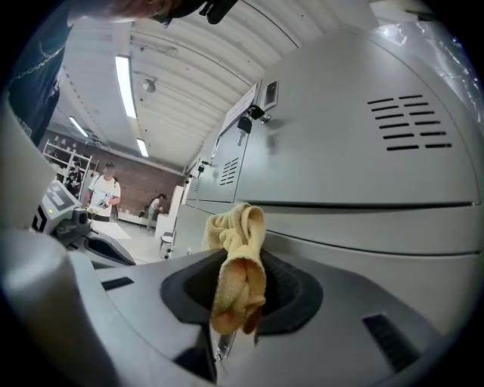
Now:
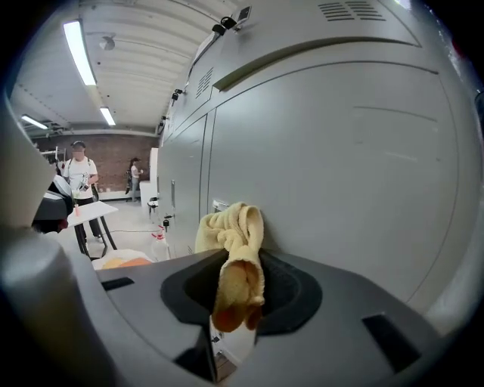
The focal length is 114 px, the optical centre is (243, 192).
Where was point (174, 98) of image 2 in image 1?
[200, 170]
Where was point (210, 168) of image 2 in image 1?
hidden
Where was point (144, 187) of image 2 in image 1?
[162, 219]
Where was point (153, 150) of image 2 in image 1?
[177, 187]
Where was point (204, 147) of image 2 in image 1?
hidden
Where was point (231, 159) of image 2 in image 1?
hidden
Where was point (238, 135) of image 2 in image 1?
hidden
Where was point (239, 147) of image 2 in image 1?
hidden
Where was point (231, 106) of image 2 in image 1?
hidden
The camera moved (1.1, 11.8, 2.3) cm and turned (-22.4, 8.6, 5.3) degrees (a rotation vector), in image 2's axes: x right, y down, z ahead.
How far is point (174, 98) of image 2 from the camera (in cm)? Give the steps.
Match in image 1: (200, 170)
Lens distortion: too large to triangulate
Depth: about 28.5 cm
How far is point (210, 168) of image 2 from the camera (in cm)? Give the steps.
Match in image 1: hidden, so can't triangulate
Depth: about 17.3 cm
